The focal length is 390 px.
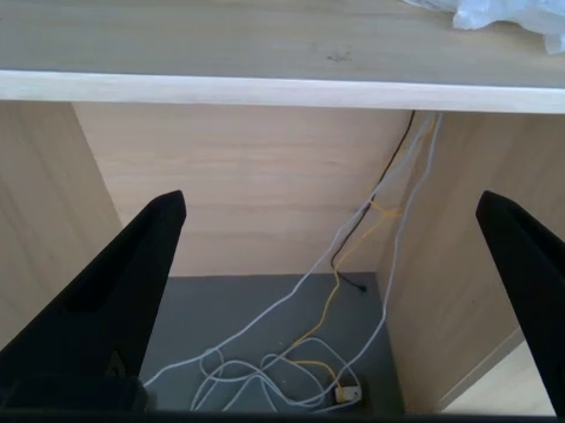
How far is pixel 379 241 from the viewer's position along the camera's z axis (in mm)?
1105

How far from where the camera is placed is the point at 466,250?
0.683 m

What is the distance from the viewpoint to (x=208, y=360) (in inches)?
41.13

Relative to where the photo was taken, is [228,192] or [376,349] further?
[376,349]

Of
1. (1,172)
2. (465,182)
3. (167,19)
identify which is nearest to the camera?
(167,19)

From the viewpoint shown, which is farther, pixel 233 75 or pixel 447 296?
pixel 447 296

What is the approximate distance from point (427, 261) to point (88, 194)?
0.748 metres

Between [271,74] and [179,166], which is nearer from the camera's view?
[271,74]

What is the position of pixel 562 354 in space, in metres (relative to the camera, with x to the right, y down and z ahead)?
(0.065, 0.033, 0.085)

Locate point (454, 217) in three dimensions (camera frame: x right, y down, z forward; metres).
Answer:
(0.332, 0.014, 0.723)

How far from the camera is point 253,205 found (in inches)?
39.11

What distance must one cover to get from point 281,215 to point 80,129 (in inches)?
19.53

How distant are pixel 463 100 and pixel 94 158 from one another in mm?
814

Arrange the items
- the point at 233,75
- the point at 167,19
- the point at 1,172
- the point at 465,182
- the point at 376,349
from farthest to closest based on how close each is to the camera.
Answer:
1. the point at 376,349
2. the point at 465,182
3. the point at 1,172
4. the point at 167,19
5. the point at 233,75

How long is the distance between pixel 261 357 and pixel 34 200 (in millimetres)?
674

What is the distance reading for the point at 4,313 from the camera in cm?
59.1

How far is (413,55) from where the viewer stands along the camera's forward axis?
0.860 feet

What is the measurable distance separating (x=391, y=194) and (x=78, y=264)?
0.725m

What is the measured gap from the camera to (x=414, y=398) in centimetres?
92.1

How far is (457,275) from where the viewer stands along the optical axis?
0.715 meters

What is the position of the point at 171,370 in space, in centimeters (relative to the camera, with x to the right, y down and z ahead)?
(-29.3, 42.4, 102.8)

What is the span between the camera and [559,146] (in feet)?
1.553

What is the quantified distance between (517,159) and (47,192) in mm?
773
